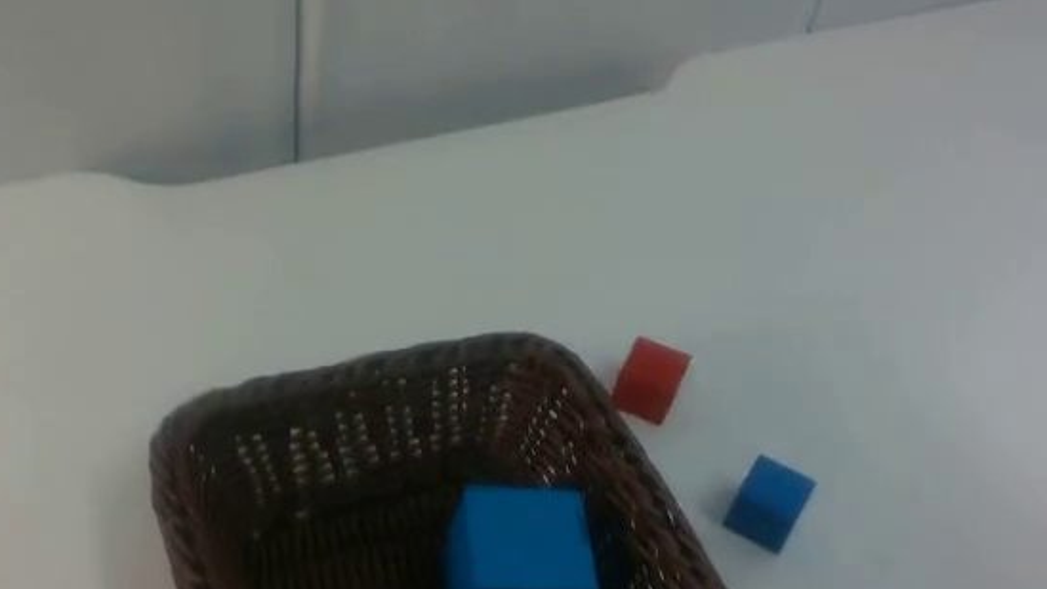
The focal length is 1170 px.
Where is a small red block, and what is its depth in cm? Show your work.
Position in the image: (651, 380)
Edge pixels: (634, 415), (664, 345)
Span in the image = √((664 - 634)² + (415 - 345)²) = 76 px
Actual span ≈ 3.8 cm
Depth = focal length × actual span / span in the image = 1170 × 3.8 / 76 = 58.5 cm
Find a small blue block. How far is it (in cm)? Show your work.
Position in the image: (771, 500)
Edge pixels: (749, 538), (787, 468)
Span in the image = √((787 - 749)² + (538 - 468)²) = 80 px
Actual span ≈ 3.7 cm
Depth = focal length × actual span / span in the image = 1170 × 3.7 / 80 = 54.1 cm
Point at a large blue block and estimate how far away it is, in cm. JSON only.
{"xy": [523, 568], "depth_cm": 44.4}
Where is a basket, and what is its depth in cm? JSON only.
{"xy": [191, 528], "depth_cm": 44.2}
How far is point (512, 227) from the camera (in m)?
0.693
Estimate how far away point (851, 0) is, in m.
0.877
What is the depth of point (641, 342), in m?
0.592
